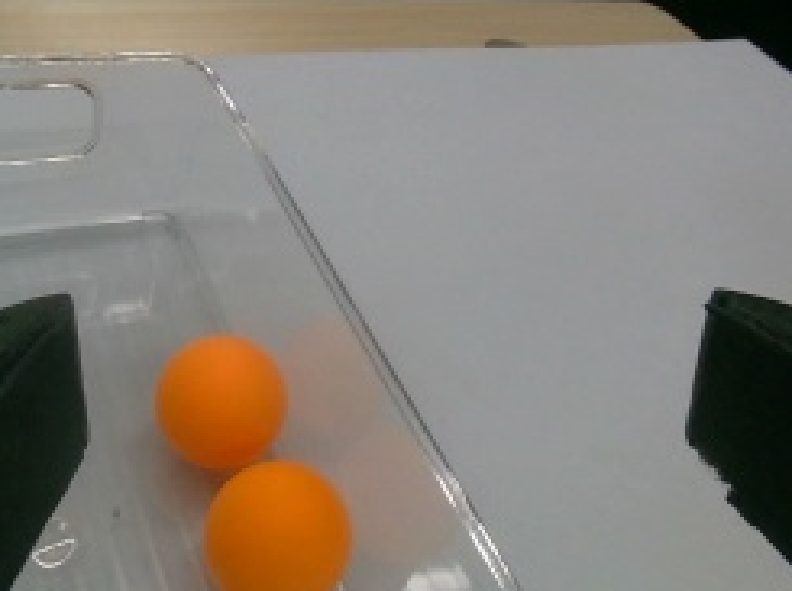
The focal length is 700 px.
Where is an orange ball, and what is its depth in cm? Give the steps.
Location: (218, 392)
Edges: (156, 402), (286, 402)
Size in the image = 286 - 156 = 130 px
Physical size: about 3.8 cm
Depth = focal length * physical size / size in the image = 700 * 3.8 / 130 = 20.5 cm
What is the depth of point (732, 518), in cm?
26.6
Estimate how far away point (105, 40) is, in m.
0.40
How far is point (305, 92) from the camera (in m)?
0.39
